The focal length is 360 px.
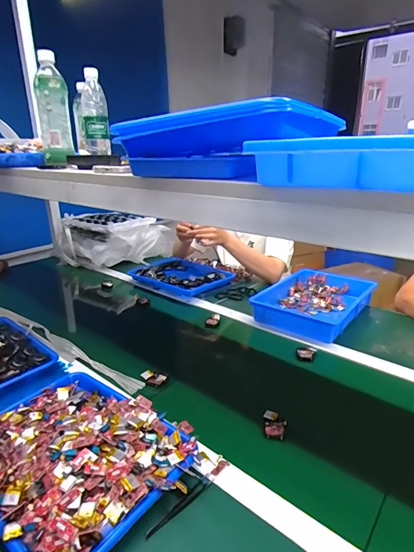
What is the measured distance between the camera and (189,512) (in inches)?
18.81

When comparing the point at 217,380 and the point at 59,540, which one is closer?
the point at 59,540

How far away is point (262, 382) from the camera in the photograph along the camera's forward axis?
4.343 ft

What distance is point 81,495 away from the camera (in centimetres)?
43.9

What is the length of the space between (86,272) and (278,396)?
2.828 ft

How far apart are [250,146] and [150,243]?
1155 millimetres

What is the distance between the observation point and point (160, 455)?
1.713 feet

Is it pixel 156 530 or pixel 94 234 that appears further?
pixel 94 234

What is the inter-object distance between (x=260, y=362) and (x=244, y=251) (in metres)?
0.44

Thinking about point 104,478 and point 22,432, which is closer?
point 104,478

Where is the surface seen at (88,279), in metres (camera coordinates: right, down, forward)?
(-0.470, 0.015, 1.418)

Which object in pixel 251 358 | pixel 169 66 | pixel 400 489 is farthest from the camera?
pixel 169 66

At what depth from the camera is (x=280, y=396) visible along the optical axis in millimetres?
1283

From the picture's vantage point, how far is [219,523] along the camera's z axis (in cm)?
50.4

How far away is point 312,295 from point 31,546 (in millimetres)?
887

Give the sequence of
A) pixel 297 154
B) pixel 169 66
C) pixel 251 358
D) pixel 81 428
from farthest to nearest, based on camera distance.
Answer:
pixel 169 66 > pixel 251 358 > pixel 81 428 > pixel 297 154

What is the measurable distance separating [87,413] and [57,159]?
496 millimetres

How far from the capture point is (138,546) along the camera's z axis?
1.410 feet

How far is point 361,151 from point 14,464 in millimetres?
550

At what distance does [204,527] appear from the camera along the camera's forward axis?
1.615 ft

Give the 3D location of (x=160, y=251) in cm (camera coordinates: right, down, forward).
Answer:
(-19.6, -10.3, 149.9)

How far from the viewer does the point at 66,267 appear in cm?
148.2

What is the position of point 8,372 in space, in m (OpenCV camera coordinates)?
(-0.396, 0.192, 0.710)
